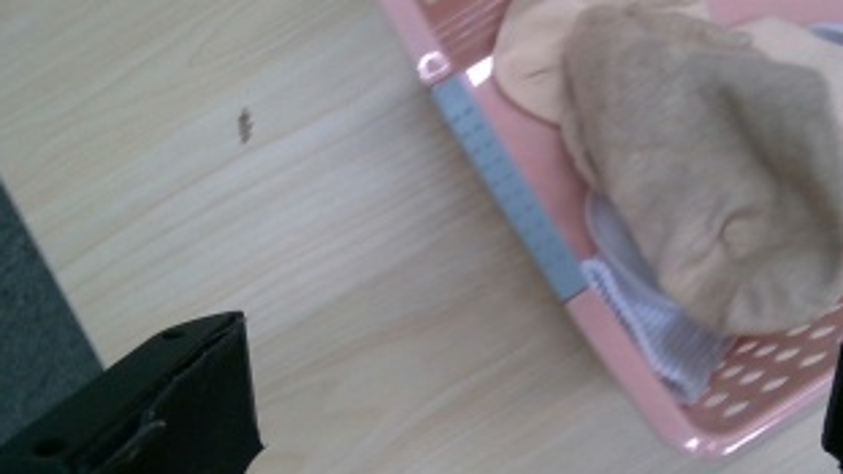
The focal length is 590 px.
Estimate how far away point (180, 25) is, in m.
0.274
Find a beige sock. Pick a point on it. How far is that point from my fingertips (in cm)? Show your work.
Where the fingertips would meet: pixel (535, 342), depth ≈ 11.4 cm
Beige sock: pixel (697, 120), depth ≈ 21.2 cm
Forward = object depth - fingertip depth = 21.2 - 11.4 = 9.8 cm
Right of the fingertips ≈ 6.7 cm
Down from the fingertips ≈ -7.4 cm
Total distance = √(forward² + right² + down²) = √(9.8² + 6.7² + (-7.4)²) = 14.0 cm
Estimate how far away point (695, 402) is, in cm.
21.5
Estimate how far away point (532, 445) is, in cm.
26.4
